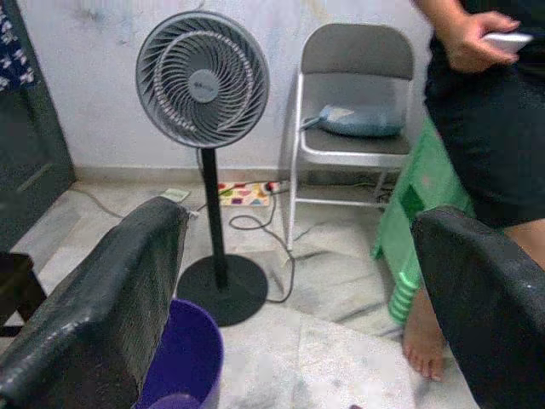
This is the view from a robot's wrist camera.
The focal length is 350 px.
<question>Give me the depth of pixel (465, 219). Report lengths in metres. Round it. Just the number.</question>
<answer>0.09</answer>
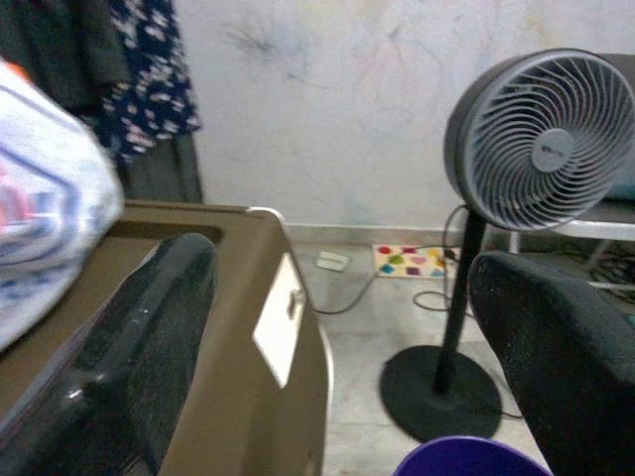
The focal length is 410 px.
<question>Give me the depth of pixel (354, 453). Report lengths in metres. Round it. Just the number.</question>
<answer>0.87</answer>
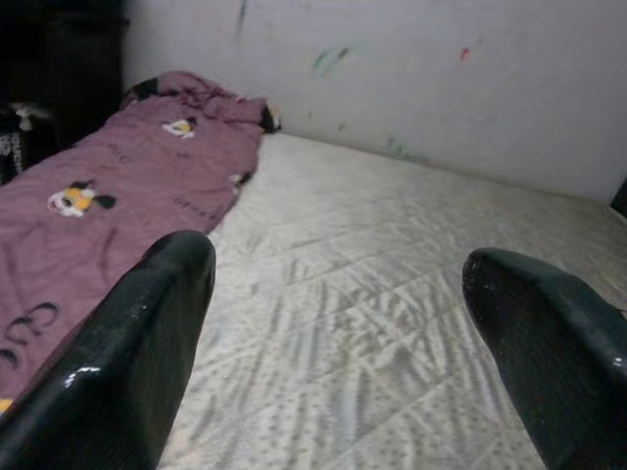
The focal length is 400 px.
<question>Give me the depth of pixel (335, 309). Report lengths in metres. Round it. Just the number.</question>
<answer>0.68</answer>
